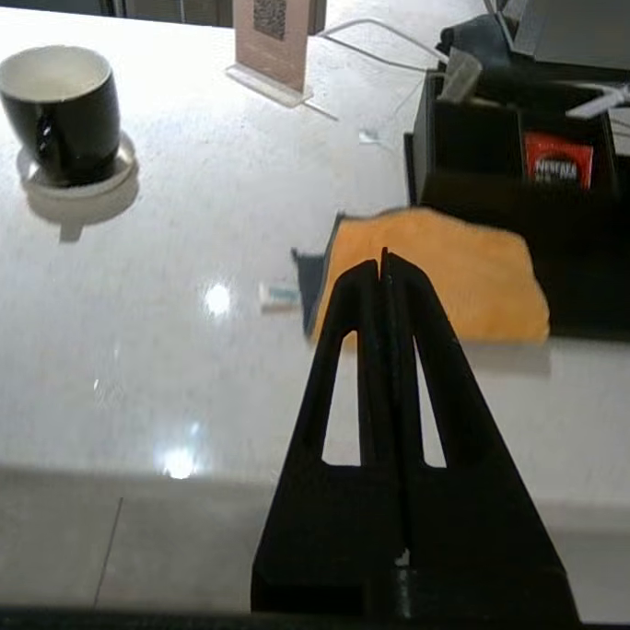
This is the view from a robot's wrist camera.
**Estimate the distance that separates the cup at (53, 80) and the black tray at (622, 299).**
19.9 inches

